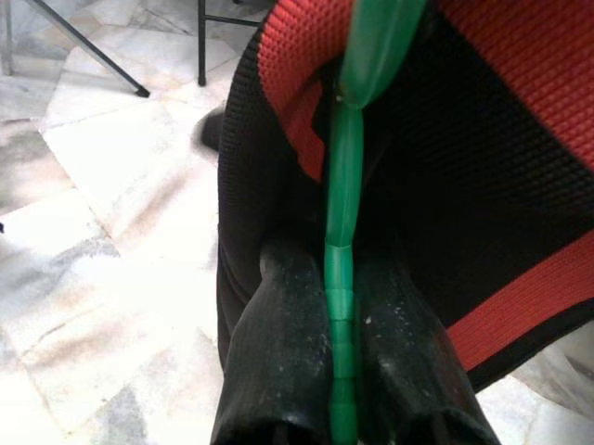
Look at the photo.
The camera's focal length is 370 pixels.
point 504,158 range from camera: 6.5 cm
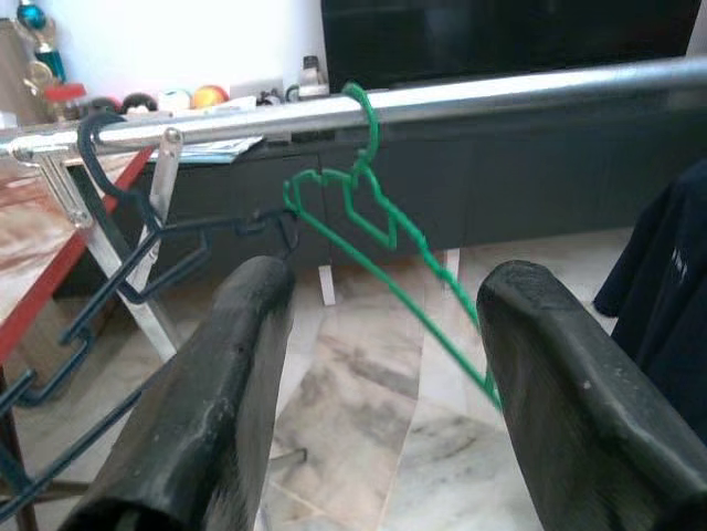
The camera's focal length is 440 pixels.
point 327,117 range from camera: 32.3 cm
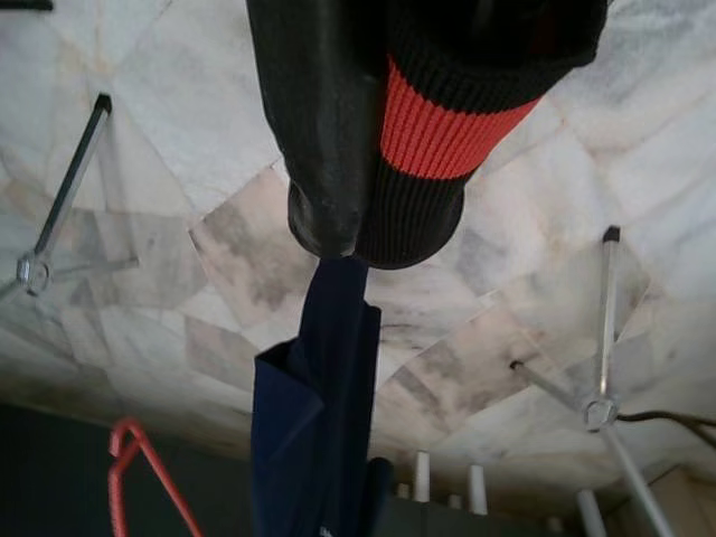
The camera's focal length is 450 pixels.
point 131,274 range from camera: 116.6 cm
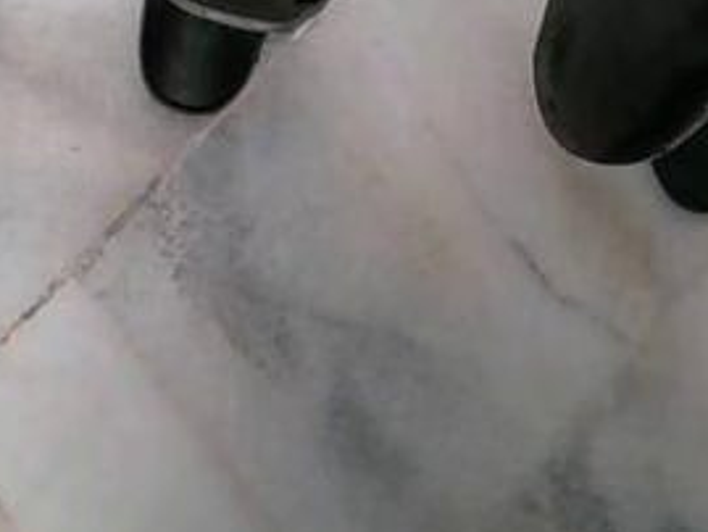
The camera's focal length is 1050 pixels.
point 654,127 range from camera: 9.8 cm
